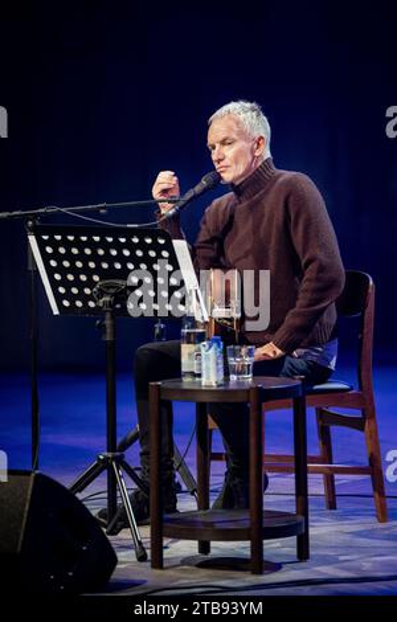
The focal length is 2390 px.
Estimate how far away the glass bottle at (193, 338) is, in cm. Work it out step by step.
Edges: (196, 289), (191, 378)
True span parallel to the image plane ≈ 27.3 cm
Span in the image = √((196 - 191)² + (378 - 289)²) = 89 px
Distance = focal length × true span / span in the image = 2390 × 27.3 / 89 = 733.1 cm
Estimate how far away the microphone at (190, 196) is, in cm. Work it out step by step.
Edges: (162, 216), (218, 174)
True span parallel to the image plane ≈ 24.3 cm
Span in the image = √((218 - 162)² + (216 - 174)²) = 70 px
Distance = focal length × true span / span in the image = 2390 × 24.3 / 70 = 829.7 cm
